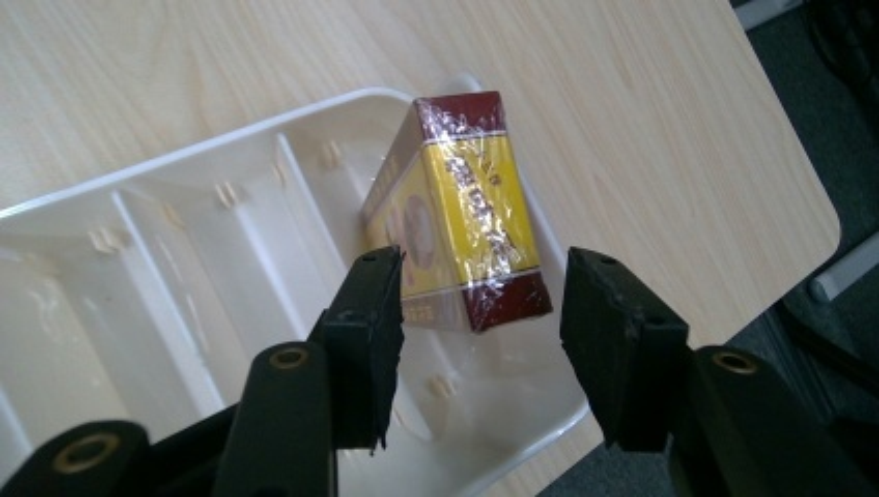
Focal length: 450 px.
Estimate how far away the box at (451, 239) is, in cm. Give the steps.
Real span ~ 5.8 cm
Endpoints: (417, 101), (474, 330)
Span in pixels = sqrt((474 - 417)**2 + (330 - 101)**2) = 236 px
Distance from the camera = focal length * real span / span in pixels = 450 * 5.8 / 236 = 11.1 cm
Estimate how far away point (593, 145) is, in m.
0.270
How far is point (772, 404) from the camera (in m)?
0.058
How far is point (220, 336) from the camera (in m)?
0.201
